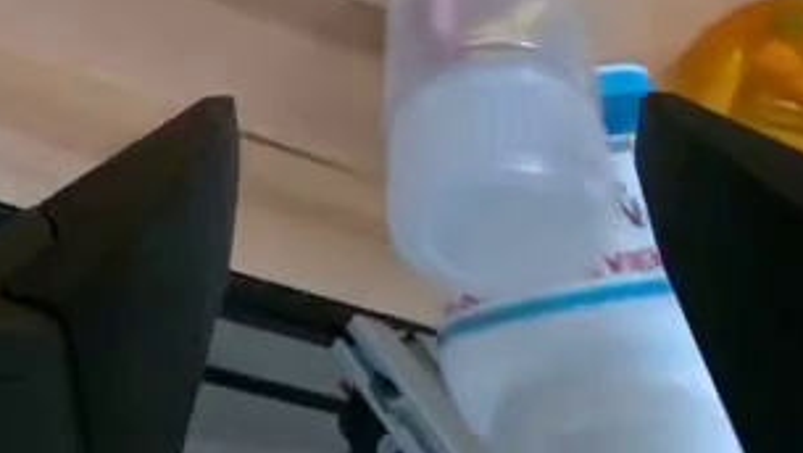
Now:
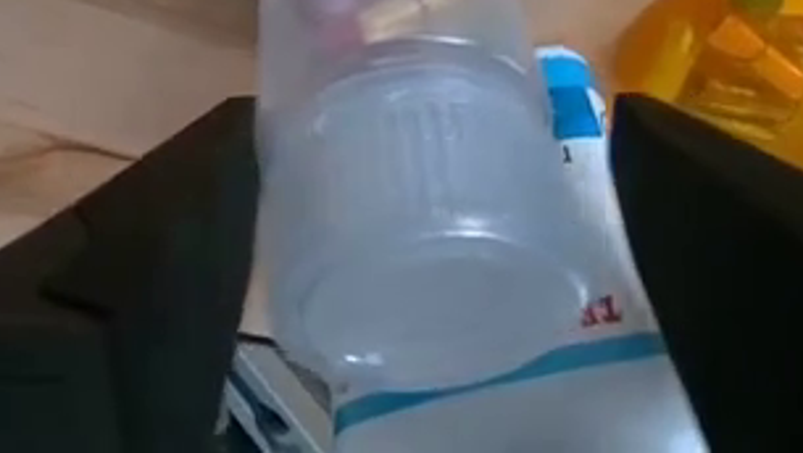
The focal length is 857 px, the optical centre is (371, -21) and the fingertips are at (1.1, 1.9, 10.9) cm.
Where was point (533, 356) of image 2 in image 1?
[581, 285]
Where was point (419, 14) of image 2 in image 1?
[505, 27]
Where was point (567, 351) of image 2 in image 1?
[609, 287]
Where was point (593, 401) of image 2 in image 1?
[633, 327]
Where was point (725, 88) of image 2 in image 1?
[771, 99]
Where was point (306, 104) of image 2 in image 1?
[423, 79]
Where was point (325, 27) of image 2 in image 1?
[433, 35]
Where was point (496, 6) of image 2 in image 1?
[569, 18]
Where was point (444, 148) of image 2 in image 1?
[522, 111]
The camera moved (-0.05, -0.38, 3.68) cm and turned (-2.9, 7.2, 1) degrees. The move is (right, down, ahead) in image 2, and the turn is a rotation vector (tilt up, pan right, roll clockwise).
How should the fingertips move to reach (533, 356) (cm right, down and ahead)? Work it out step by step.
Match in image 1: (581, 285)
Lens distortion: small
Without the rotation = (581, 285) rotated by (2.9, -7.2, -1) degrees = (472, 228)
Disparity in y = 228 − 356 = -128 px
Pixels from centre = 228 − (-21) = 249 px
Depth = (focal length × move down − pixels from centre × move ahead) ÷ disparity = (857 × (-0.38) − 249 × 3.68) ÷ (-128) = (-325.66 − 916.32) ÷ (-128) = -1241.98 ÷ (-128) = 9.7 cm
Right of the camera = (x − centre x) × depth ÷ focal length = (533 − 371) × 9.7 ÷ 857 = 1.8 cm
Down from the camera = (y − centre y) × depth ÷ focal length = (356 − (-21)) × 9.7 ÷ 857 = 4.3 cm
Offset = (right, down, depth) − fingertips = (1.8, 4.3, 9.7) − (1.1, 1.9, 10.9) = (0.7, 2.4, -1.2) cm
Between the fingers? no
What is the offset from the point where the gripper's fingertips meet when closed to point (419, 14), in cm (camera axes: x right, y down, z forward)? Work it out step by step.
Match in image 1: (505, 27)
Lens distortion: small
Without the rotation = (505, 27) rotated by (2.9, -7.2, -1) degrees = (397, -18)
Disparity in y = -18 − 14 = -32 px
Pixels from centre = -18 − (-21) = 3 px
Depth = (focal length × move down − pixels from centre × move ahead) ÷ disparity = (857 × (-0.38) − 3 × 3.68) ÷ (-32) = (-325.66 − 11.04) ÷ (-32) = -336.7 ÷ (-32) = 10.5 cm
Right of the camera = (x − centre x) × depth ÷ focal length = (419 − 371) × 10.5 ÷ 857 = 0.6 cm
Down from the camera = (y − centre y) × depth ÷ focal length = (14 − (-21)) × 10.5 ÷ 857 = 0.4 cm
Offset = (right, down, depth) − fingertips = (0.6, 0.4, 10.5) − (1.1, 1.9, 10.9) = (-0.5, -1.5, -0.4) cm
Between the fingers? maybe
